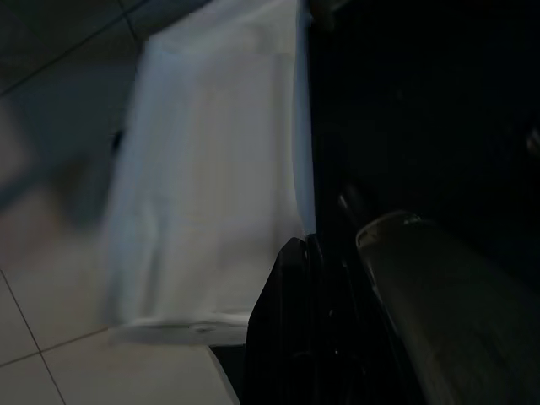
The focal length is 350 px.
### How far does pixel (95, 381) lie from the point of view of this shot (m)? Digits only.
0.872

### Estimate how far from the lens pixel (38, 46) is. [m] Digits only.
0.821

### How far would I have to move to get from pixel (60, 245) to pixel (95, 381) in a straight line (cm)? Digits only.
36.1

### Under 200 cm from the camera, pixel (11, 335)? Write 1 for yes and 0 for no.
1

